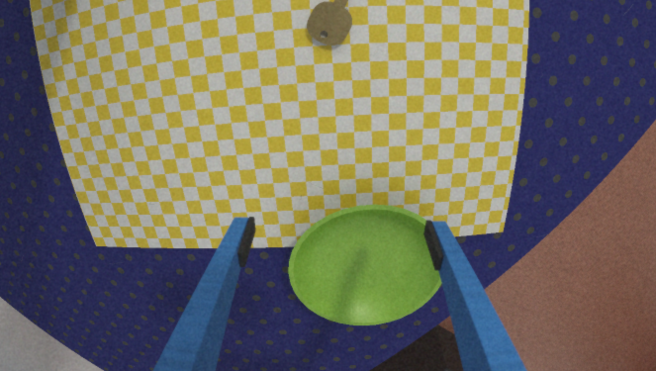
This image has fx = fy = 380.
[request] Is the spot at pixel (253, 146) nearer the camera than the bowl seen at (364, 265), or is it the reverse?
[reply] The spot at pixel (253, 146) sits closer.
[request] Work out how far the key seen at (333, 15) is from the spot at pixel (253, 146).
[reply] Looks like 0.084m.
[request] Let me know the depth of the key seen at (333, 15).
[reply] The depth is 0.173m.
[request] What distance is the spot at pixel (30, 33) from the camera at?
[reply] Approximately 0.175m.
